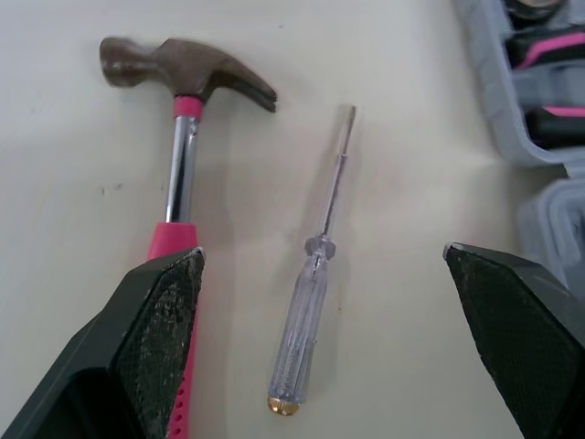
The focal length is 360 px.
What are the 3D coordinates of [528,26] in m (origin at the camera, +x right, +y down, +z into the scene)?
(0.104, -0.089, 0.160)

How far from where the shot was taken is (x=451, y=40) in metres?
0.160

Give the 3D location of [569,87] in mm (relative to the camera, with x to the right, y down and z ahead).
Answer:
(119, -60, 157)

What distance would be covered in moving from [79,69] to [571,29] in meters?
0.208

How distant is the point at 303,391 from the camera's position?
0.439ft

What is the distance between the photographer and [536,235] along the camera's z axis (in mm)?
142

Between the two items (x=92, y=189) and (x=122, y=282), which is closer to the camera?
(x=122, y=282)

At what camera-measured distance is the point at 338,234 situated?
0.144m

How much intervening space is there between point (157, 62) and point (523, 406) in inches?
5.96

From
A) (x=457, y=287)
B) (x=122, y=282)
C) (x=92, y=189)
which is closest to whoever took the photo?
(x=122, y=282)

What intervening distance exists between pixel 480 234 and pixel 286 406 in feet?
0.337

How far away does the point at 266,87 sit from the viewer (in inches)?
5.63

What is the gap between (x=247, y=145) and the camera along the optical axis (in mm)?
147

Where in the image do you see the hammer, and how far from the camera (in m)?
(182, 136), 0.136 m

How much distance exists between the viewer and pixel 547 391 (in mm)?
63

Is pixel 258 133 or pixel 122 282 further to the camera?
pixel 258 133

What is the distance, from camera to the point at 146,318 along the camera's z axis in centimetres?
6.5

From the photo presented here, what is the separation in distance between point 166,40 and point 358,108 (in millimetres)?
82
